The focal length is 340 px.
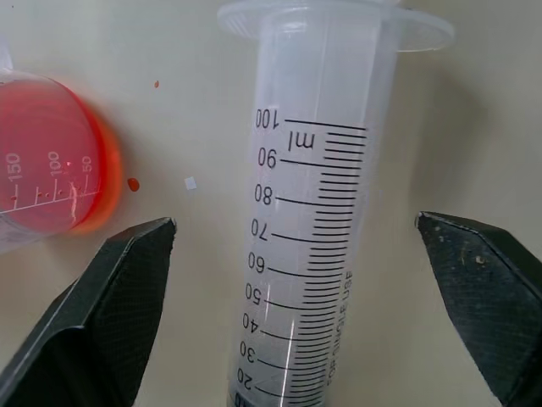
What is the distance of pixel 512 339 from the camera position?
0.063 metres

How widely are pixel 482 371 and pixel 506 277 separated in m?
0.022

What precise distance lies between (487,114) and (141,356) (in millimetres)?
114

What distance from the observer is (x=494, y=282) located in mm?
68

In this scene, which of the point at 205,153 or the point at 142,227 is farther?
the point at 205,153

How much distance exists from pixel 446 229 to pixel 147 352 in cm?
7.8

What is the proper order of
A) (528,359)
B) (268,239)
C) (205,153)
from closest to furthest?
(528,359) → (268,239) → (205,153)

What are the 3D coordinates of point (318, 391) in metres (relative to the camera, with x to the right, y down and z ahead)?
(0.015, 0.054, 0.096)

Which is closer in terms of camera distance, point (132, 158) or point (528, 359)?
point (528, 359)

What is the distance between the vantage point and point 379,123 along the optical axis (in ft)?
0.261

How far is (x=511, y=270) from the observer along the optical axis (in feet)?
0.210

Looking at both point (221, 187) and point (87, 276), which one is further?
point (221, 187)

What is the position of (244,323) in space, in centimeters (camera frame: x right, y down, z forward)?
(-0.7, 3.5, 9.7)

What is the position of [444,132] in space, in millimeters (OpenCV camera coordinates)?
(55, -22, 104)

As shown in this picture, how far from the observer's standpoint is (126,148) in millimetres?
136

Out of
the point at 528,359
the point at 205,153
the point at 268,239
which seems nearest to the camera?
the point at 528,359

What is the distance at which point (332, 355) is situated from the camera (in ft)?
0.313

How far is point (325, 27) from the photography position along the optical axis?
7.1cm

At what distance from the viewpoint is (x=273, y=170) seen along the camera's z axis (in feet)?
0.268

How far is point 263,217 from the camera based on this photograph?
0.085 m

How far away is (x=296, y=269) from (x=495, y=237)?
44mm

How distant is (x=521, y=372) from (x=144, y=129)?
0.133m
